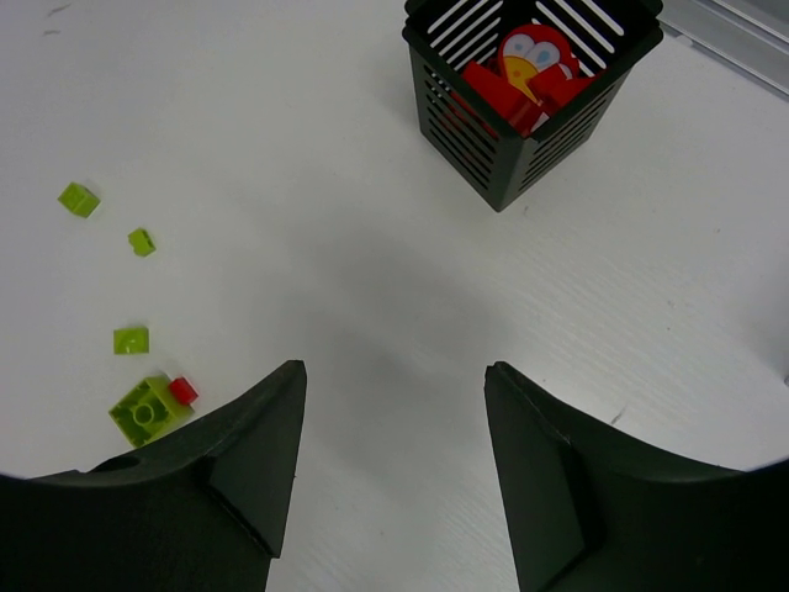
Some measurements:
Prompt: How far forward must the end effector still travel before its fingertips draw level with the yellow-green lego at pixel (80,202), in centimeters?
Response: The yellow-green lego at pixel (80,202): 18.0 cm.

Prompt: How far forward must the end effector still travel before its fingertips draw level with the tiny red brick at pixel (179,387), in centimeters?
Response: The tiny red brick at pixel (179,387): 7.7 cm.

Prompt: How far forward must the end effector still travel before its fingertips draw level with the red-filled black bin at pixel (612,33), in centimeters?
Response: The red-filled black bin at pixel (612,33): 15.2 cm.

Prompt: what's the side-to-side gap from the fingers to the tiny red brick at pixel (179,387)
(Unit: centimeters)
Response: Should be 13.6 cm left.

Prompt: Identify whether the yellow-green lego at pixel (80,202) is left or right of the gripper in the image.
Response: Left!

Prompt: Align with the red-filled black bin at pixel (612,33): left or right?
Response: I'm going with right.

